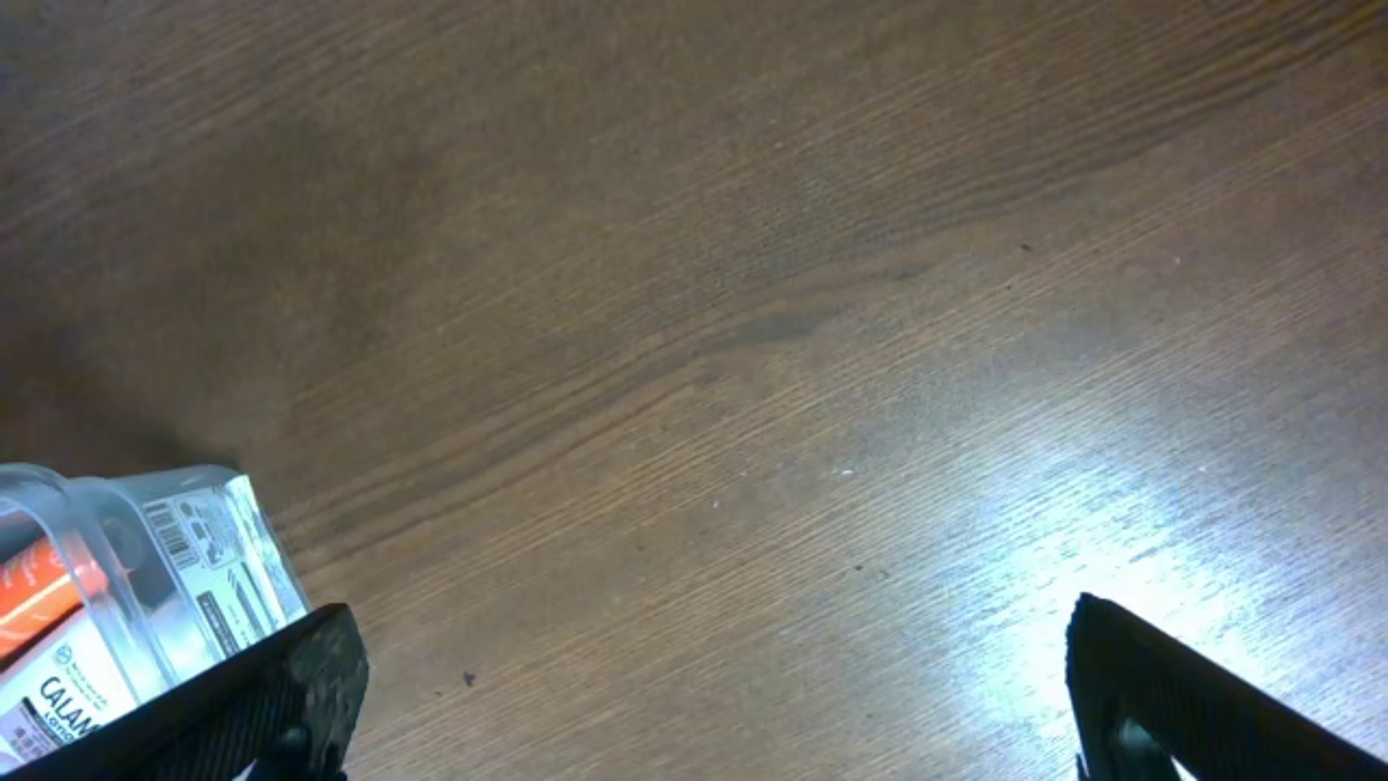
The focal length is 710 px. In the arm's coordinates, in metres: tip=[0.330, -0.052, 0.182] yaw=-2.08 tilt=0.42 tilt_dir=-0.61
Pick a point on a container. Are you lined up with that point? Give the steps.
Container: at (135, 582)
Where the gripper would land: (667, 468)
Offset right in the picture ≈ -0.148 m
Offset up in the picture ≈ -0.022 m
Picture right, in the arm's axes = (cos(yaw), sin(yaw)) = (cos(-2.08), sin(-2.08)) = (-0.487, -0.873)
Picture up, in the arm's axes = (-sin(yaw), cos(yaw)) = (0.873, -0.487)
Move = offset right × picture right + offset up × picture up = -0.148 × (-0.487, -0.873) + (-0.022) × (0.873, -0.487) = (0.053, 0.140) m
Target = tip + move = (0.330, -0.052) + (0.053, 0.140) = (0.383, 0.088) m
Distance to move = √(0.053² + 0.140²) = 0.150 m
Lined up (within 0.02 m)? 0.150 ≥ 0.02, so no
